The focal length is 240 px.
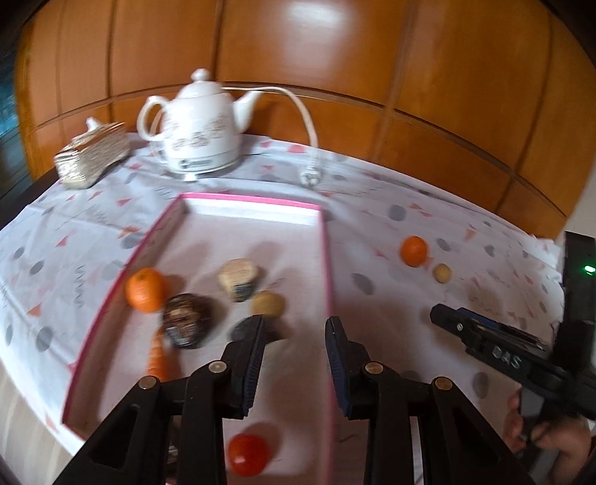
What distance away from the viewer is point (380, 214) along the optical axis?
0.367 meters

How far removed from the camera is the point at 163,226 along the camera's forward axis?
0.797 feet

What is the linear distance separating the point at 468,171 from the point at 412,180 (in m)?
0.160

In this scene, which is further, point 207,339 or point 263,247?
point 263,247

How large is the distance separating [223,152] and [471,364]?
470mm

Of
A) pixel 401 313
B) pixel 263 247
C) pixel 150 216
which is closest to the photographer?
pixel 401 313

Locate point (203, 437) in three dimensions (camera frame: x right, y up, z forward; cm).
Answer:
(-2.4, -4.9, 4.2)

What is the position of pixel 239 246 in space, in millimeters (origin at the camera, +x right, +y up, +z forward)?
(-65, -4, 259)

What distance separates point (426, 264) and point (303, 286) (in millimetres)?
190

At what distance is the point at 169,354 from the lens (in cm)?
15.0

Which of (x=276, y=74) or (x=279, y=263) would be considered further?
(x=276, y=74)

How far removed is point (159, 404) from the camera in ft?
0.171

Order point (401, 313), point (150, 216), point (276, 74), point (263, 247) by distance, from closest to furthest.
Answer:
point (401, 313)
point (263, 247)
point (150, 216)
point (276, 74)

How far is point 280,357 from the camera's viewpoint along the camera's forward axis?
6.66 inches

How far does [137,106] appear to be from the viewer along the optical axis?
463 mm

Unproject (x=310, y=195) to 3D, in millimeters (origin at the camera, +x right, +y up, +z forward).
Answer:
(18, 69, 340)

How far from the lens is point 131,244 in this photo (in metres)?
0.240

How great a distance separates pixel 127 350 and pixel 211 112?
34.8 centimetres

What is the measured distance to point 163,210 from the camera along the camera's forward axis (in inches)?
11.60

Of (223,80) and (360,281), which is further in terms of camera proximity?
(223,80)

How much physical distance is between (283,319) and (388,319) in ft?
0.348

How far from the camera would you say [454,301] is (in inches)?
9.96

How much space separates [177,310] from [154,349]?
0.118 feet
